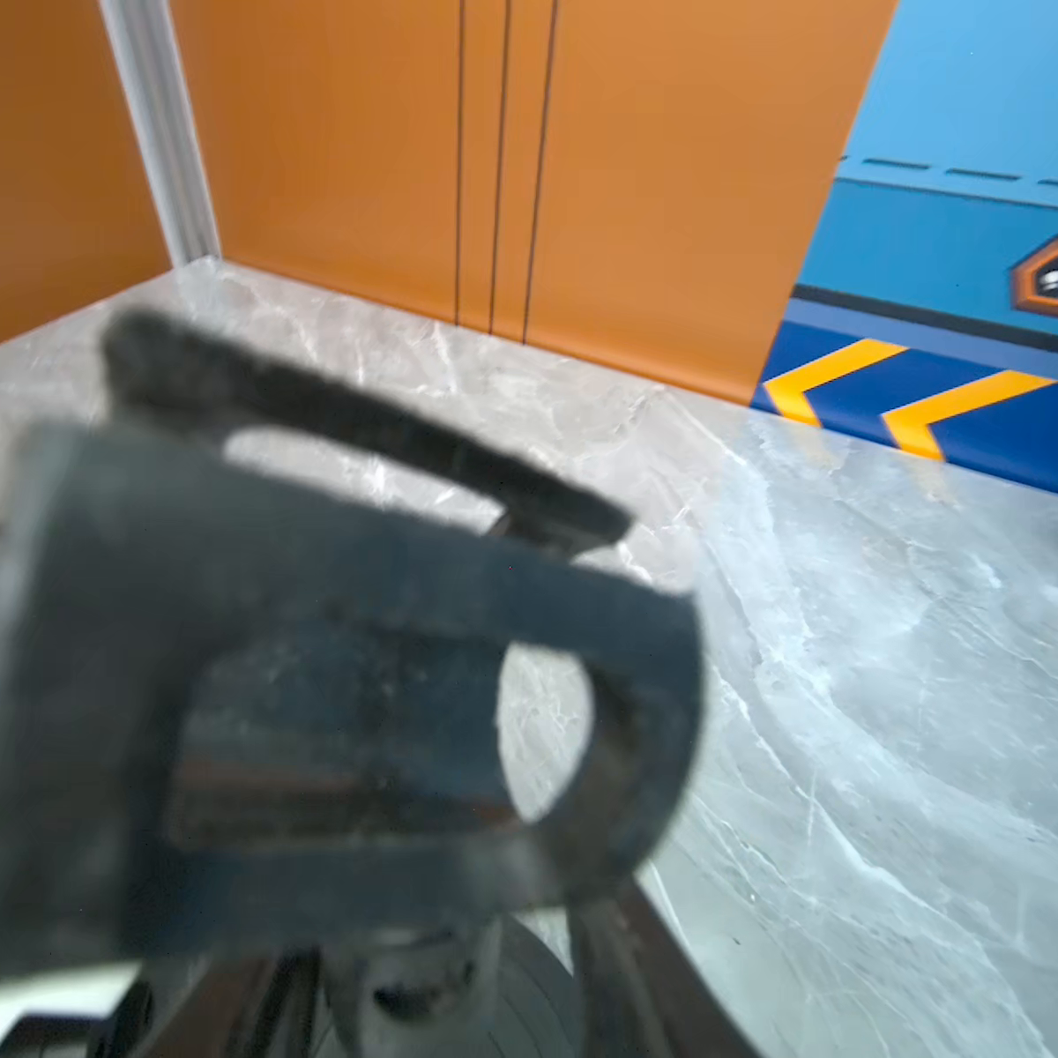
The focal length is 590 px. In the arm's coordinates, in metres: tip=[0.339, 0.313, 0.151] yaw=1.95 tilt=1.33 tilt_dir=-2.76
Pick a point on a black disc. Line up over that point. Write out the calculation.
Black disc: pixel (540, 1019)
Spot straight below the gripper: (452, 1055)
Offset right in the image ≈ 0.026 m
Offset up in the image ≈ 0.006 m
Image right, in the arm's axes = (cos(yaw), sin(yaw)) = (cos(1.95), sin(1.95)) = (-0.370, 0.929)
Image up, in the arm's axes = (-sin(yaw), cos(yaw)) = (-0.929, -0.370)
Move = offset right * image right + offset up * image up = 0.026 * (-0.370, 0.929) + 0.006 * (-0.929, -0.370) = (-0.015, 0.022) m
Goal = tip + move = (0.339, 0.313) + (-0.015, 0.022) = (0.324, 0.335) m
Distance to move = sqrt((-0.015)^2 + 0.022^2) = 0.027 m
Lined up already (within 0.02 m)? 0.027 >= 0.02, so no
